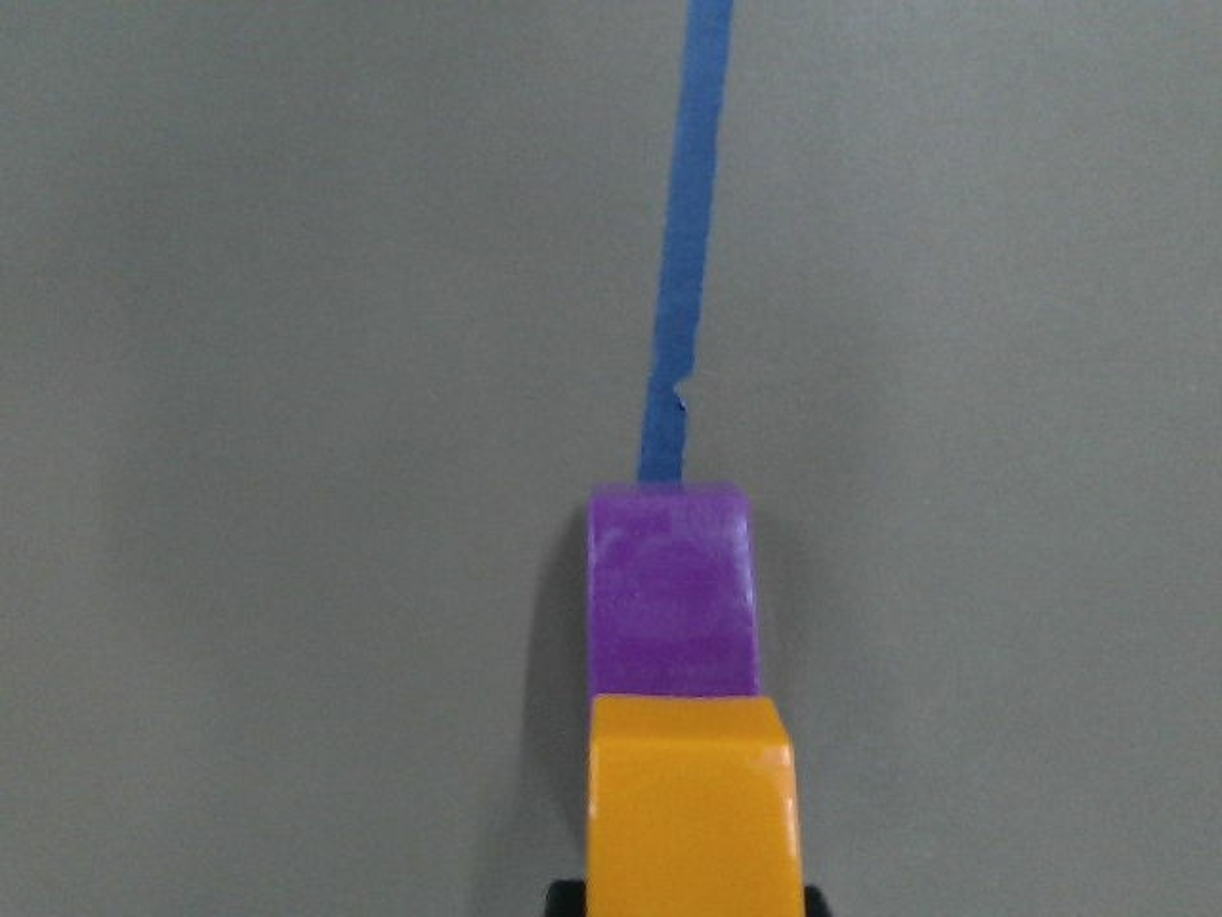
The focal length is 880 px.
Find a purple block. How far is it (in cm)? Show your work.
Location: (669, 595)
Opposite edges: (587, 594), (755, 588)
Size in the image = √((755 - 587)² + (594 - 588)²) = 168 px
Physical size ≈ 3.2 cm
Depth = focal length · physical size / size in the image = 880 · 3.2 / 168 = 16.8 cm
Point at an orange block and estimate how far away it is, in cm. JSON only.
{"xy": [688, 805], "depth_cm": 13.1}
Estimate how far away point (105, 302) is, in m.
0.197
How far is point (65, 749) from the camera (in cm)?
19.8
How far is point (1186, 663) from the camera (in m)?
0.196
